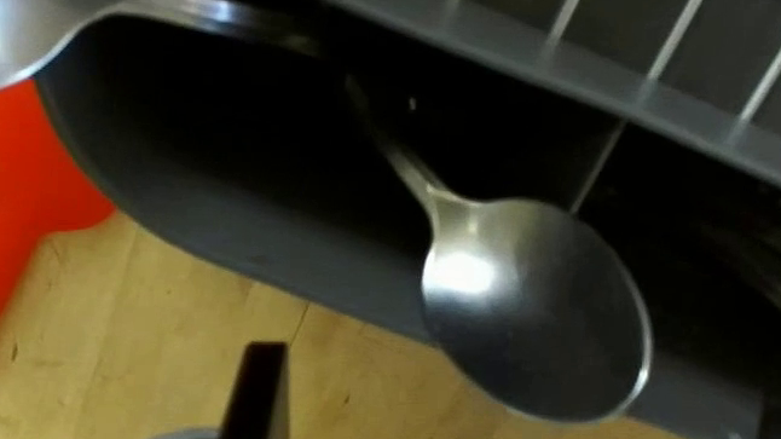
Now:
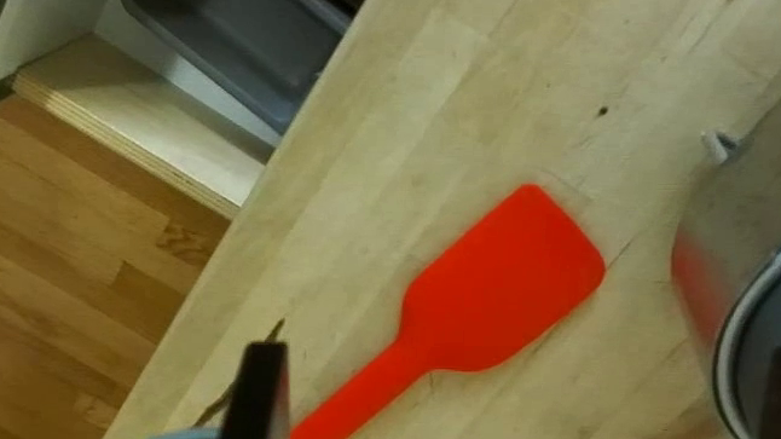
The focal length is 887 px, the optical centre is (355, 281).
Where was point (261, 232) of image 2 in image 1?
out of view
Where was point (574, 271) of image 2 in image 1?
hidden
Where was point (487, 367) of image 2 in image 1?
[102, 217]
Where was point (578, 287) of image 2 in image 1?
hidden
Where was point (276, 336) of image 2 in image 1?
out of view
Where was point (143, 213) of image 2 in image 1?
hidden
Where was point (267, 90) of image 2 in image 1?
out of view
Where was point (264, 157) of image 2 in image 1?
out of view
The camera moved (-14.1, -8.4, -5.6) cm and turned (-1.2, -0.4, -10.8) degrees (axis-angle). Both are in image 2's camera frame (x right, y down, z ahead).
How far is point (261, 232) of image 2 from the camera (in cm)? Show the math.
Same point in image 1: out of view, so can't triangulate
Estimated depth: about 37.1 cm
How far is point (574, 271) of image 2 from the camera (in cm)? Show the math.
Same point in image 1: hidden, so can't triangulate
Estimated depth: about 35.5 cm
